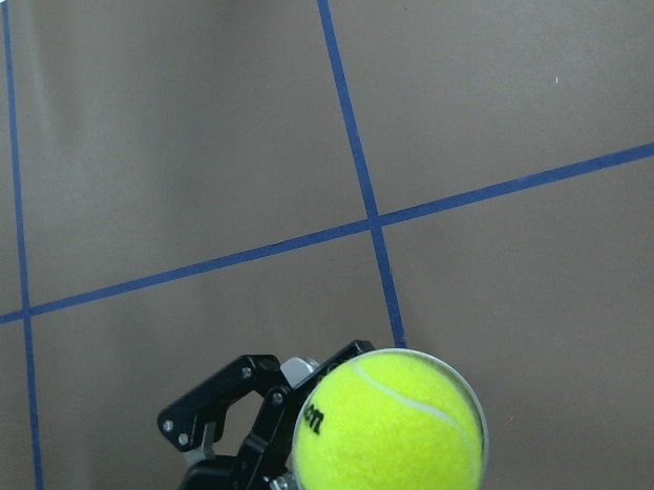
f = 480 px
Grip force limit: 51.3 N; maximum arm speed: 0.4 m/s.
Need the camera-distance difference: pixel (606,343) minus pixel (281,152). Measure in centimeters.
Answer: -10.1
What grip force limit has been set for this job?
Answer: 51.3 N
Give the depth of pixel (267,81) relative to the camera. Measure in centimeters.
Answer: 47.9
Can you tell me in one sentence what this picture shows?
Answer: A black robot gripper is next to a bright yellow-green tennis ball, above a plain grey-brown surface marked with blue lines.
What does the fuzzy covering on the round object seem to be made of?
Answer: Felt
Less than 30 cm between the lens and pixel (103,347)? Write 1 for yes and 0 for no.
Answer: 0
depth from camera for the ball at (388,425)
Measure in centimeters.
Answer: 16.1
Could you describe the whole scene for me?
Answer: The view looks toward a flat, grey-brown surface crossed by blue lines that form a grid. At the bottom, a yellow-green tennis ball with a pale curved seam and a dark marking sits by a black jointed gripper with metal screws. The rest of the surface looks empty.
